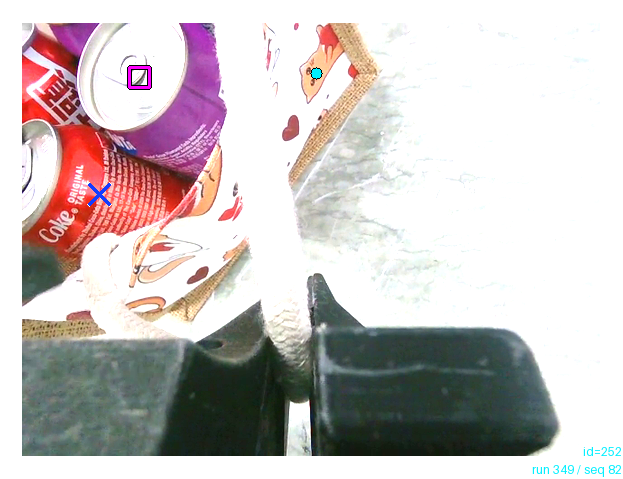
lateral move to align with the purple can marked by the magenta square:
left: 6.8 cm
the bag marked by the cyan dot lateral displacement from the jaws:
right: 0.2 cm
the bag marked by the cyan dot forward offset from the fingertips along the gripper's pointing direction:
10.7 cm
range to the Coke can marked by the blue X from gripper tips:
9.4 cm
